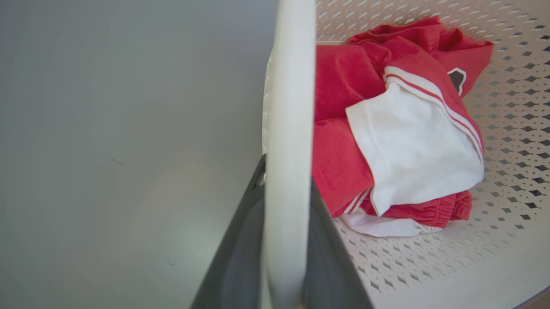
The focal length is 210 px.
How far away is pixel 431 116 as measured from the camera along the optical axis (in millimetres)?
158

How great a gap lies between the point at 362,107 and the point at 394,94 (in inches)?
1.02

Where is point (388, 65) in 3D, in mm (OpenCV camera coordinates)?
(88, -63, 160)

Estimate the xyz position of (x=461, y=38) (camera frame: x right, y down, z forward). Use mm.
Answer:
(171, -99, 182)

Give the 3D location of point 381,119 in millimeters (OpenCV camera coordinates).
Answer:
(79, -20, 154)

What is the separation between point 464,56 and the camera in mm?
178

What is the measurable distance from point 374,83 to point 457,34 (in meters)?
0.110

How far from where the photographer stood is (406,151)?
0.164 meters

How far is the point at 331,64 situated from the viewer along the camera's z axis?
6.29 inches

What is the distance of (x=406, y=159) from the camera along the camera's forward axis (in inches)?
6.58

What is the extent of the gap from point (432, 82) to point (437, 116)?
0.086 feet

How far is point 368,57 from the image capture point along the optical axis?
0.163 m

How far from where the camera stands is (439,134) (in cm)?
16.2

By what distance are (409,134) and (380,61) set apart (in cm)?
6.2

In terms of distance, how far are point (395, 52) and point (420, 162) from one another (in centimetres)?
9.3

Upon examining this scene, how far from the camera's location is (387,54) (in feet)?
0.540

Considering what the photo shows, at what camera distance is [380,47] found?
0.168 metres
